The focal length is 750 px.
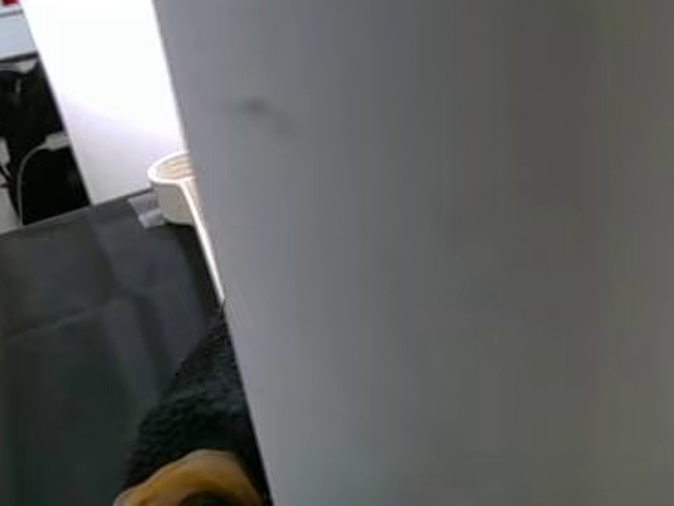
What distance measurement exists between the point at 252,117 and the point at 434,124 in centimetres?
1.4

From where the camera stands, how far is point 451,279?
4.8cm

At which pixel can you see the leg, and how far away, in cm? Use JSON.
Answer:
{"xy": [506, 163], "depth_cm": 4.3}

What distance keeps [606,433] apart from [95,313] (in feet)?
1.41

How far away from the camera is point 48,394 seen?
395 mm

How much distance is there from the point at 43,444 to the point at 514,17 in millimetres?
367

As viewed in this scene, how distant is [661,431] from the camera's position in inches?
2.07

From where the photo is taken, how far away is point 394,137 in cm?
4.5

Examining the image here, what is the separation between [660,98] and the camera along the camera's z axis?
0.133ft

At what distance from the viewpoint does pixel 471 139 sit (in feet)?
0.14

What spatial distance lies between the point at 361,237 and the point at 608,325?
18 millimetres

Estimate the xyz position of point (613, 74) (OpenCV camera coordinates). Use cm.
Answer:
(1.6, -1.0, 4.0)

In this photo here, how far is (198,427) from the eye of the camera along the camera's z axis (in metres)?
0.07

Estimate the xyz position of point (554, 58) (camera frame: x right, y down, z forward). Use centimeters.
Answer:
(1.2, -1.1, 4.0)

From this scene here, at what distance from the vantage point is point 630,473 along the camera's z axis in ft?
0.18
